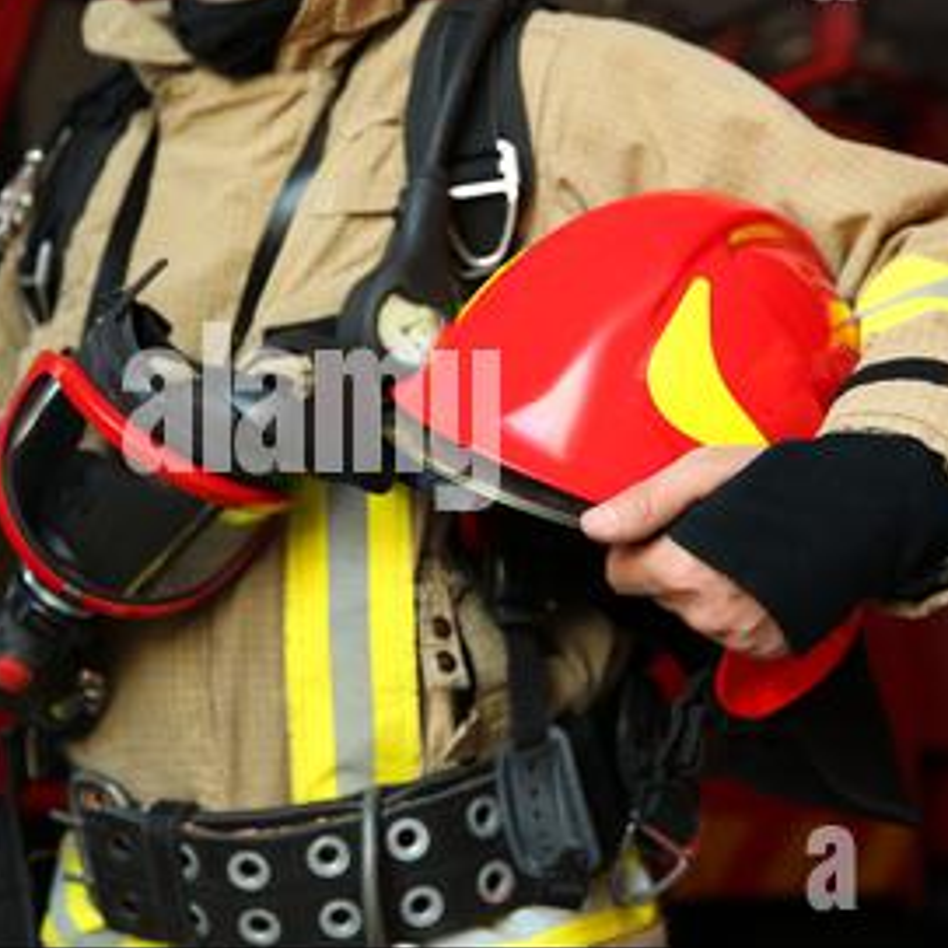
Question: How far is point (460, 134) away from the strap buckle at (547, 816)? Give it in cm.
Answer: About 43 centimetres

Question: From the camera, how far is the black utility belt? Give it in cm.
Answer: About 152 centimetres

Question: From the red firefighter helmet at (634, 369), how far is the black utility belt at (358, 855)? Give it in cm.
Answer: About 35 centimetres

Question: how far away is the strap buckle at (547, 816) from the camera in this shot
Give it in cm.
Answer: About 152 centimetres

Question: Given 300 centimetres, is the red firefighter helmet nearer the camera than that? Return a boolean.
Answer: True

